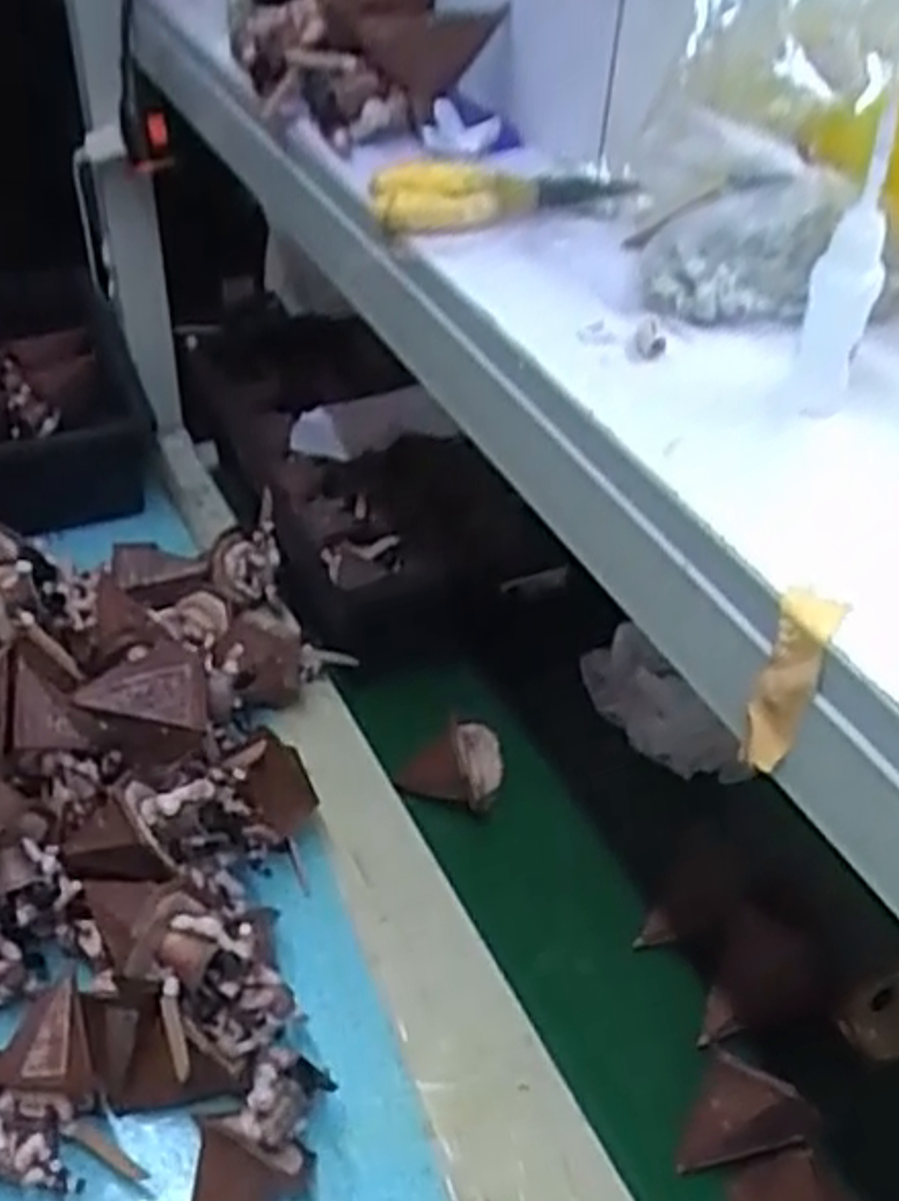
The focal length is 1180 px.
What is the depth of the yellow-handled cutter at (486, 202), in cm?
54.3
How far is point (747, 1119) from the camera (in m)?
0.57
